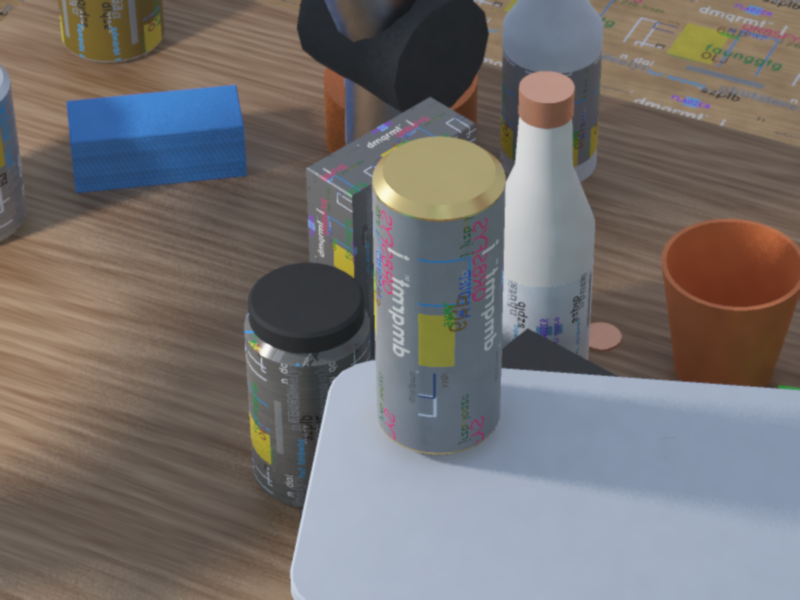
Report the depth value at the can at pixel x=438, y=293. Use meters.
1.0
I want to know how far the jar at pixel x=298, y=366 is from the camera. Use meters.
1.4
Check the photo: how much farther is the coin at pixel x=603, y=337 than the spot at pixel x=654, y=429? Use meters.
0.5
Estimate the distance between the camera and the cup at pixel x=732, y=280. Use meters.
1.5
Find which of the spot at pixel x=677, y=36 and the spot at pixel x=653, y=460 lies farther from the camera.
spot at pixel x=677, y=36
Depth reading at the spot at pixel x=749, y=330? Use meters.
1.5
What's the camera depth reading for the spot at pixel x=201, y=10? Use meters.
1.8
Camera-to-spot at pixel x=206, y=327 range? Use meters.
1.6
